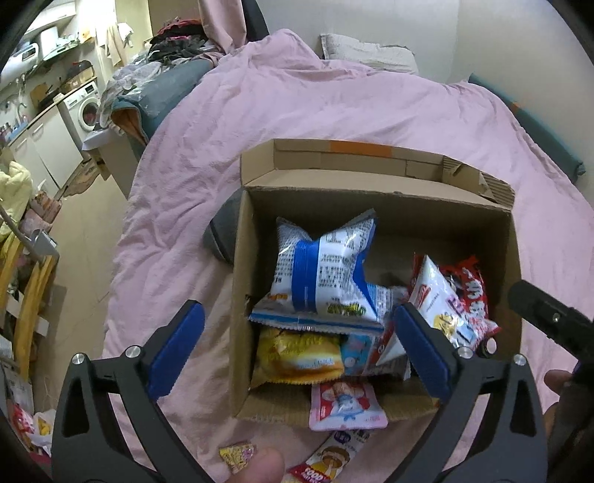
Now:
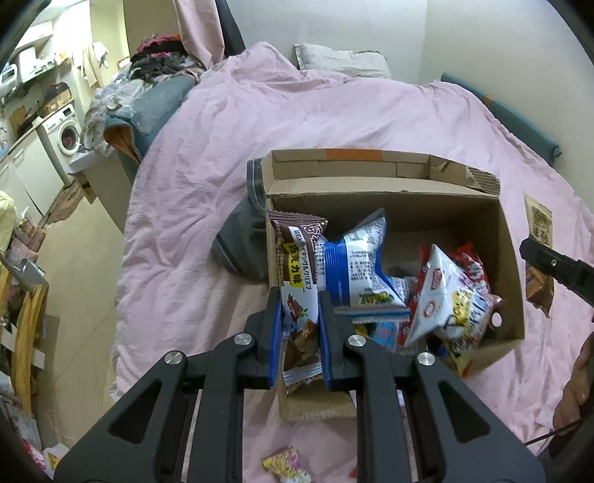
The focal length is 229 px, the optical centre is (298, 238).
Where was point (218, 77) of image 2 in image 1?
[234, 62]
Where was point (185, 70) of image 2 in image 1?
[203, 54]
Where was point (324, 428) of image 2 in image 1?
[287, 430]
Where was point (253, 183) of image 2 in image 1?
hidden
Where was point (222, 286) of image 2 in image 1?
[209, 273]
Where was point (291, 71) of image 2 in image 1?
[312, 60]
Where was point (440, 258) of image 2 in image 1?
[431, 273]
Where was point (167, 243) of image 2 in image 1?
[164, 225]
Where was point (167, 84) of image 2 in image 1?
[181, 68]
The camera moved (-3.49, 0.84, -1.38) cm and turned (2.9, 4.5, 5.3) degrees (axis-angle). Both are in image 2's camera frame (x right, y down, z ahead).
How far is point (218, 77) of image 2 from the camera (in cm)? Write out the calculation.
Match in image 1: (234, 62)
Lens distortion: too large to triangulate
Depth by eye: about 52.1 cm
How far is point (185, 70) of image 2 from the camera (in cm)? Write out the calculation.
Match in image 1: (203, 54)
Lens distortion: too large to triangulate
Depth by eye: about 55.2 cm
